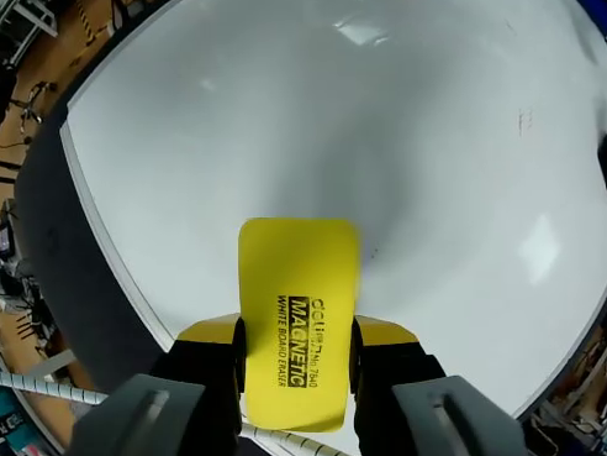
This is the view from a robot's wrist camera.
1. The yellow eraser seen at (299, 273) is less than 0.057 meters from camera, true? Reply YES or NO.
NO
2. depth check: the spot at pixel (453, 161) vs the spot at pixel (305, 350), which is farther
spot at pixel (453, 161)
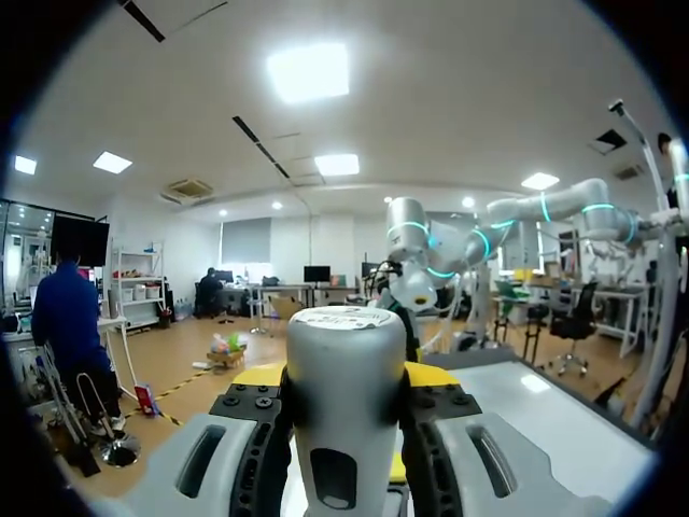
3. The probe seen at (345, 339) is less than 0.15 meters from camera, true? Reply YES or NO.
YES
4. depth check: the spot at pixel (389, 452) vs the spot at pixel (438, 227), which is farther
spot at pixel (438, 227)
